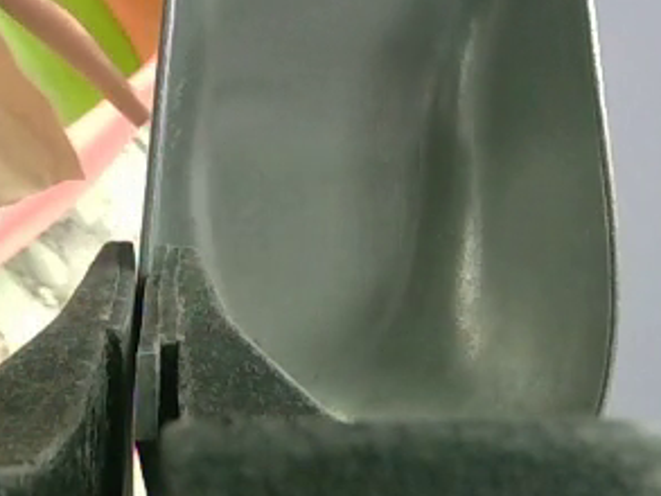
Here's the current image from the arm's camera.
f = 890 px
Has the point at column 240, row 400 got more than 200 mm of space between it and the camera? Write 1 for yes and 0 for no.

0

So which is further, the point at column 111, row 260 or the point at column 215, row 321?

the point at column 111, row 260

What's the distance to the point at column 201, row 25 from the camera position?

144 mm

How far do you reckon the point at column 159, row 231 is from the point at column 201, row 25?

35 mm

